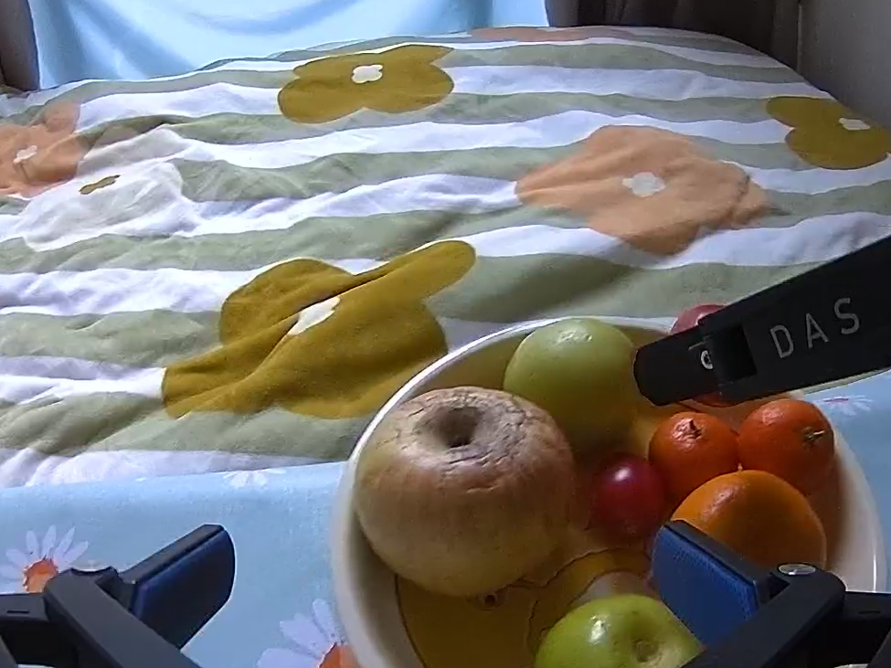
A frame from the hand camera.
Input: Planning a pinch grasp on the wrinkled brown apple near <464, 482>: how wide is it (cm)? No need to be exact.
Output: I'd estimate 7cm.
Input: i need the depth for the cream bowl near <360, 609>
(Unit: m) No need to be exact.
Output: Close to 0.21m.
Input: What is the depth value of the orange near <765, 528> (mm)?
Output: Somewhere near 200mm.
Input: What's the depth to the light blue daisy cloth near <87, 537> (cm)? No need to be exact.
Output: Roughly 27cm from the viewpoint.
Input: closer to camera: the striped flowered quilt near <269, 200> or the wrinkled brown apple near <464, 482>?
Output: That would be the wrinkled brown apple.
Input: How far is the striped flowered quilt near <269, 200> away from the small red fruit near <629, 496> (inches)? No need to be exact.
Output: Around 27in.
